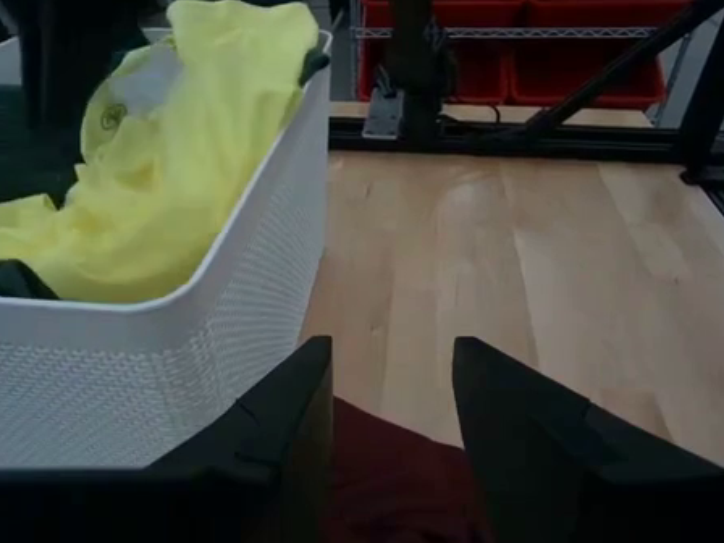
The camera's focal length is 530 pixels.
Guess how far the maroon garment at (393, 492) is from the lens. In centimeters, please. roughly 34.8 cm
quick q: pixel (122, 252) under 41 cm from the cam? yes
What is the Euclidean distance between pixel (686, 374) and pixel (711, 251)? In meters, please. roughly 0.205 m
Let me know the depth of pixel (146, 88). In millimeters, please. roughly 303 mm
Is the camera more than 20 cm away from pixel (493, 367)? no
